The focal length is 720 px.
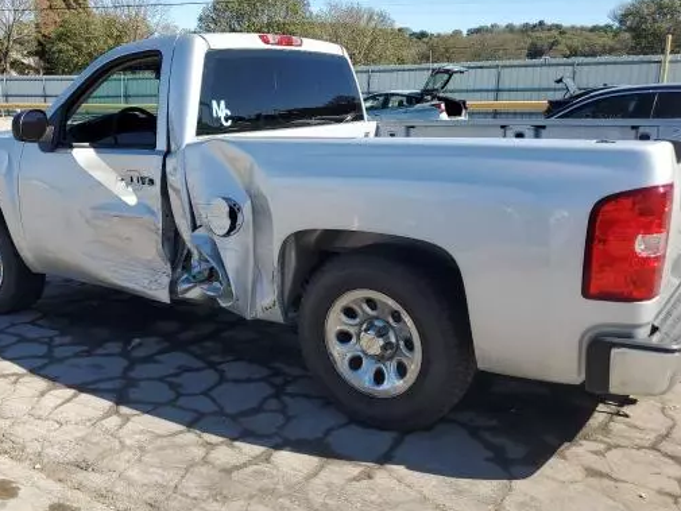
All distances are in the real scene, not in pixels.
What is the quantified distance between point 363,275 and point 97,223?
6.39 feet

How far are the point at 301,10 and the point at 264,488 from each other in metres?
45.4

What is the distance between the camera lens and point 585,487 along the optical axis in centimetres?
308

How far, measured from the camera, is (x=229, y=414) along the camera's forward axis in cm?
379

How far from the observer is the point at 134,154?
13.6 ft

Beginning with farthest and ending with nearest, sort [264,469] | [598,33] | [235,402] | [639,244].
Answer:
1. [598,33]
2. [235,402]
3. [264,469]
4. [639,244]

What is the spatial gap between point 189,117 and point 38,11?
60.7 meters

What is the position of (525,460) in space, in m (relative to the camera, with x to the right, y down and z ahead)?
(0.84, 0.94, 3.32)

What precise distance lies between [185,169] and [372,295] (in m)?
1.28

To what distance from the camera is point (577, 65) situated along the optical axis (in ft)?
71.5

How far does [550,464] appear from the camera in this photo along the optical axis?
10.7 feet

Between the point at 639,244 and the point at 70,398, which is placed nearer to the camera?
the point at 639,244

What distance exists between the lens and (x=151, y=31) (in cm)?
4632

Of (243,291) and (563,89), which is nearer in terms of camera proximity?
(243,291)

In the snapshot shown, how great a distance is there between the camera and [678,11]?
5270 cm

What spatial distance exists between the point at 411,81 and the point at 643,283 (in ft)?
77.8

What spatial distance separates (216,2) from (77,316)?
43.6 m

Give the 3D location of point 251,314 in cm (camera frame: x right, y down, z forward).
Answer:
(-47, 32, 384)

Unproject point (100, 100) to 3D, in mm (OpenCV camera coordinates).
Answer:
(-1875, -1210, 5604)

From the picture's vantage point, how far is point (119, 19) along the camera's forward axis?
155ft

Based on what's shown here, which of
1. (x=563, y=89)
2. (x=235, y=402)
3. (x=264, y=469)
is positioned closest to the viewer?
(x=264, y=469)

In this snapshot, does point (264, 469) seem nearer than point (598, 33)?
Yes

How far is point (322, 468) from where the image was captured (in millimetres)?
3254
